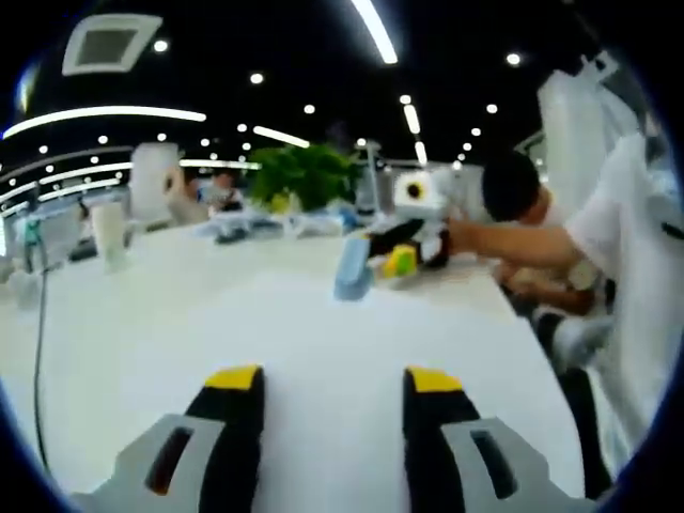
What distance separates the blue punch located at (x=352, y=268) from the camera?
approximately 22.6 cm
Need to know how much deeper the point at (x=468, y=137) is than the white bench located at (x=160, y=310).
approximately 396.1 cm
Which is at less depth: the point at (x=428, y=299) or the point at (x=181, y=237)?
the point at (x=428, y=299)
Does the point at (x=156, y=216) lie beyond 200 cm of the camera?
yes
I need the actual distance from the white bench located at (x=160, y=310) to the blue punch located at (x=352, y=268), not the on-screen one.
approximately 20.8 cm
